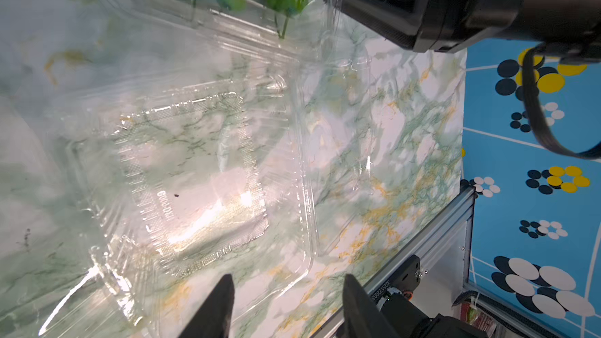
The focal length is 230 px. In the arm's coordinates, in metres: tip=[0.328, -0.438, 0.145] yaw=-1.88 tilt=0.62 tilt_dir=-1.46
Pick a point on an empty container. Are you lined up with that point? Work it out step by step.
Empty container: at (192, 177)
Spot straight below the gripper: (202, 192)
Offset right in the picture ≈ -0.007 m
Offset up in the picture ≈ 0.015 m
Picture right, in the arm's axes = (cos(yaw), sin(yaw)) = (cos(-1.88), sin(-1.88)) = (-0.304, -0.953)
Picture up, in the arm's axes = (-sin(yaw), cos(yaw)) = (0.953, -0.304)
Move = offset right × picture right + offset up × picture up = -0.007 × (-0.304, -0.953) + 0.015 × (0.953, -0.304) = (0.016, 0.002) m
Goal = tip + move = (0.328, -0.438) + (0.016, 0.002) = (0.344, -0.436) m
Distance to move = √(0.016² + 0.002²) = 0.016 m
Lined up (within 0.02 m)? 0.016 < 0.02, so yes
